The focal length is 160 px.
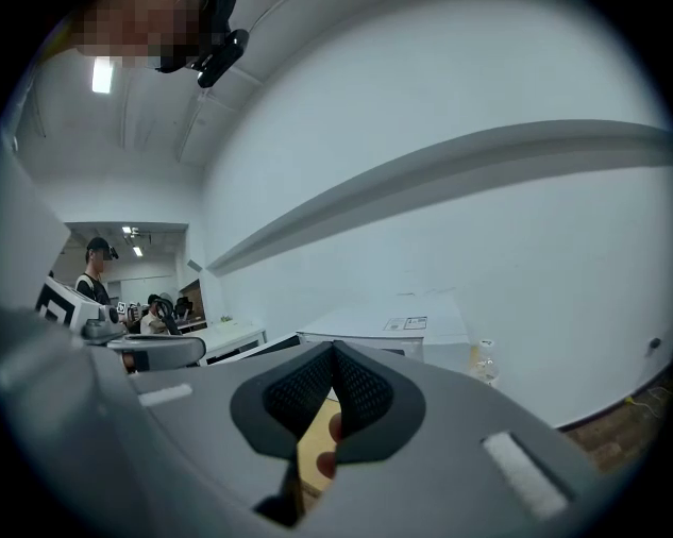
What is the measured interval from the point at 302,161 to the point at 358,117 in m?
0.346

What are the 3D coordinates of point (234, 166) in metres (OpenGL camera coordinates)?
(-0.971, 0.975, -1.217)

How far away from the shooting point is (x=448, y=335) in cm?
23.9

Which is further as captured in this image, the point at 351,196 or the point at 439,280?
the point at 351,196

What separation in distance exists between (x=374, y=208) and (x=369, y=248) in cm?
18.4

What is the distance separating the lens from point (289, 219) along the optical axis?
915mm

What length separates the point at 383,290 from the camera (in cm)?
70.9

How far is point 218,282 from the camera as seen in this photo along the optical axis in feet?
6.508

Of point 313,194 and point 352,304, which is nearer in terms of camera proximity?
point 313,194

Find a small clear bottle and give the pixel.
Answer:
(482, 360)

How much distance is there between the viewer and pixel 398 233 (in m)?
0.653

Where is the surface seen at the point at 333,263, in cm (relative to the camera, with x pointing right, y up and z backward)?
(-1.7, 3.1, -85.3)

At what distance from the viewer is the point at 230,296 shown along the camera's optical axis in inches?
68.83

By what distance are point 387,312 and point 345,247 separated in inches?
16.99

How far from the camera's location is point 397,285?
672 mm

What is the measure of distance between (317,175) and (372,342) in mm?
706

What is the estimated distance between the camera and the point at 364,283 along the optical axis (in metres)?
0.759

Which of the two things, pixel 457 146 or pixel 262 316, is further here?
pixel 262 316
